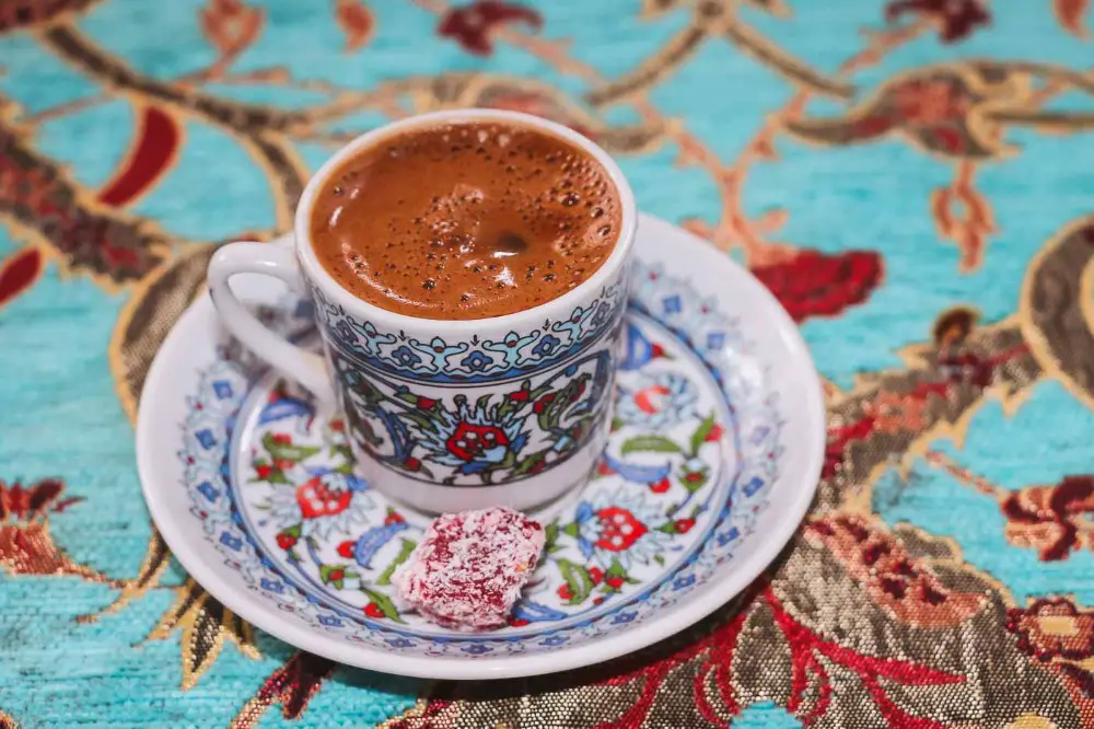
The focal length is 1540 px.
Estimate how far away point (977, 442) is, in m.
0.304
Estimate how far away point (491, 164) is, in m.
0.284
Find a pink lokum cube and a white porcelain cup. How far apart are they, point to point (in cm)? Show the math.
Pink lokum cube: at (472, 567), depth ≈ 26.4 cm
White porcelain cup: at (452, 369), depth ≈ 25.6 cm
Offset in the image plane ≈ 3.4 cm
Depth offset = 26.4 − 25.6 = 0.8 cm
Straight-line distance = √(offset in the image plane² + depth offset²) = √(3.4² + 0.8²) = 3.5 cm
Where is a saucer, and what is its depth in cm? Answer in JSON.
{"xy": [602, 539], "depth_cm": 28.4}
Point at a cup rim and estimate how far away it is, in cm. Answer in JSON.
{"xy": [487, 322], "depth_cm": 24.9}
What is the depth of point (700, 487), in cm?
29.1
